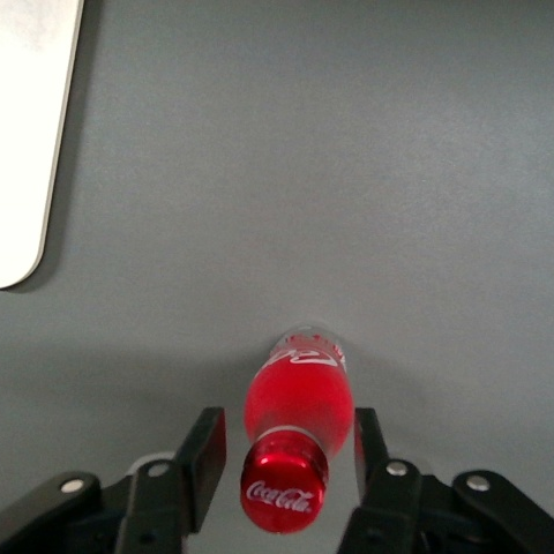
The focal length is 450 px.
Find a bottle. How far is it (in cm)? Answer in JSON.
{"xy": [299, 409], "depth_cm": 17.0}
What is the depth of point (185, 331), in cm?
31.9
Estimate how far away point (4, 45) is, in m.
0.316
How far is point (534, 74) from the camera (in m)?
0.308
